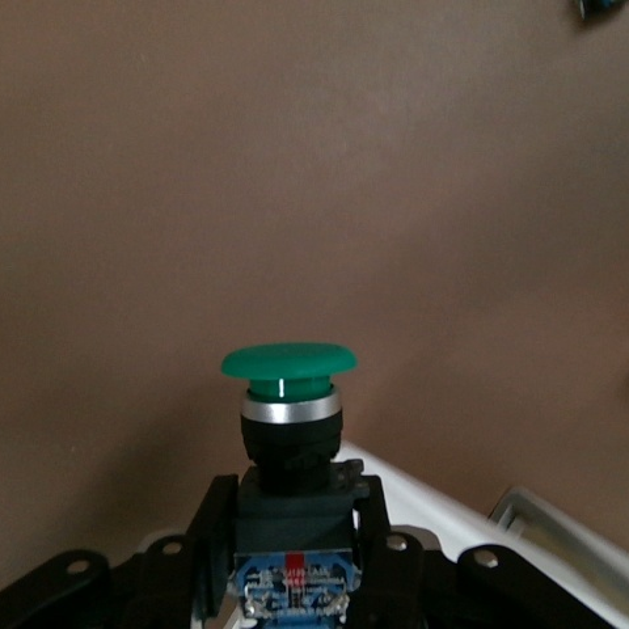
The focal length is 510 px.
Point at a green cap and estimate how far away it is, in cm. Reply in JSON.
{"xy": [287, 372], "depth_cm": 13.3}
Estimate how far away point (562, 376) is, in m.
0.359
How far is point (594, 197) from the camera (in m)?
0.347
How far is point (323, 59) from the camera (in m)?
0.311
